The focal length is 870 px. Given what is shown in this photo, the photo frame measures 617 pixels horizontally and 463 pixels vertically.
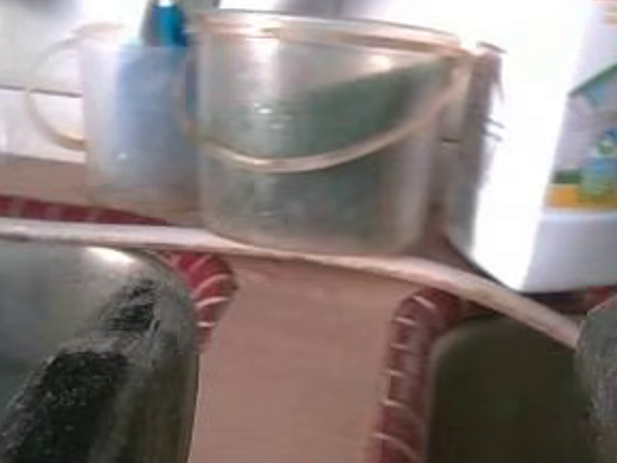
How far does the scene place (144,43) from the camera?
15.06 inches

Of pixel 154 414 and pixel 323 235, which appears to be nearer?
pixel 154 414

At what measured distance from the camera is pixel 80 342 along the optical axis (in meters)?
0.08

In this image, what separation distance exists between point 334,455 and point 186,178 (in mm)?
200

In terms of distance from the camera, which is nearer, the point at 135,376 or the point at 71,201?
the point at 135,376

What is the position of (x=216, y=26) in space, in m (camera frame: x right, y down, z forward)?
(-0.037, -0.081, 0.347)

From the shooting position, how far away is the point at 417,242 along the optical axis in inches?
14.16

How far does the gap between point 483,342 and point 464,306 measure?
1.7 centimetres

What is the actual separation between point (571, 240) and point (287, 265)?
11.6 centimetres

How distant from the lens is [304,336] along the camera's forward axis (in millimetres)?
306

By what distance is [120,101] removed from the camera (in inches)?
15.50

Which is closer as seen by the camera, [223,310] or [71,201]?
[223,310]

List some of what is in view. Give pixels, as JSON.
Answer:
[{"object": "clear measuring cup", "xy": [327, 129]}]

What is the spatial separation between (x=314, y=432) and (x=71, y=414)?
18.9 centimetres

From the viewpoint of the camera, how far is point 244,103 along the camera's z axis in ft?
1.12

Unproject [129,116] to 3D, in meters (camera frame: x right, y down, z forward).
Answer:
(-0.082, -0.052, 0.396)

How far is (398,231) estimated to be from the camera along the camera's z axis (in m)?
0.35

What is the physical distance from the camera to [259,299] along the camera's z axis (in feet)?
1.09
